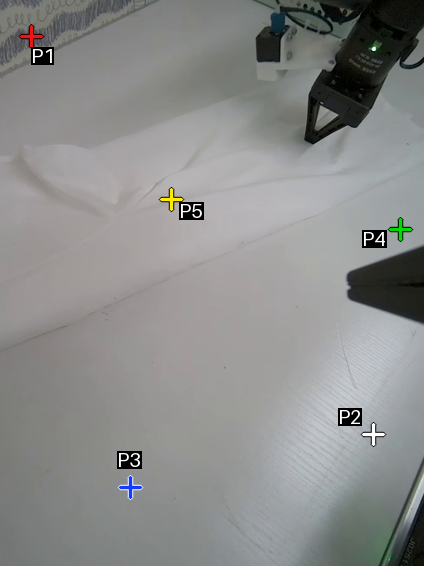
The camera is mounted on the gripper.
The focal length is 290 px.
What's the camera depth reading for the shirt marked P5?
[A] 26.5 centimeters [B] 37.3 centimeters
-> B
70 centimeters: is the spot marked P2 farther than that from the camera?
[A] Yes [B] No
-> B
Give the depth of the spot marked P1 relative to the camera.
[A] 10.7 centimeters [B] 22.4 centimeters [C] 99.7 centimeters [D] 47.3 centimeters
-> D
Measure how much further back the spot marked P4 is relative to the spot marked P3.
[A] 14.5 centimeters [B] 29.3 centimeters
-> A
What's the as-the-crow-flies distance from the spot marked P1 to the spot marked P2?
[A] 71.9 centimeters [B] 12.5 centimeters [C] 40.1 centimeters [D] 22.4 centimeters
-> A
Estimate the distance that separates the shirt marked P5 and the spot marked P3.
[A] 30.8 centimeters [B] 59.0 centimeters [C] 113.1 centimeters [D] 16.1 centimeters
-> A
